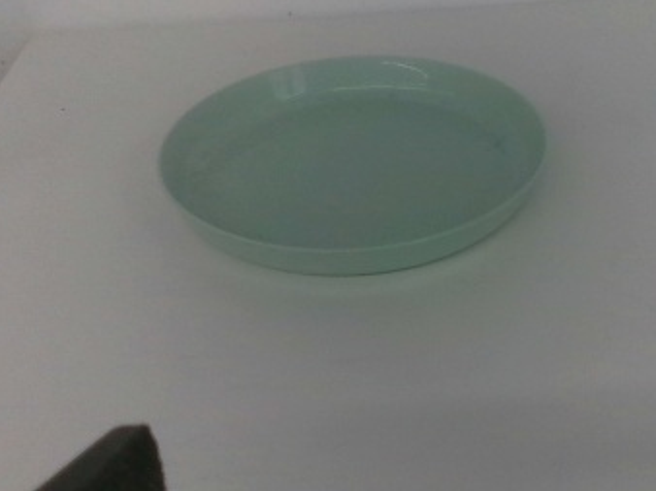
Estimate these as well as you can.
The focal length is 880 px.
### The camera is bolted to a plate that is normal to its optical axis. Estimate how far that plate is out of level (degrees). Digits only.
56

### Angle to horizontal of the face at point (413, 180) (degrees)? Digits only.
1

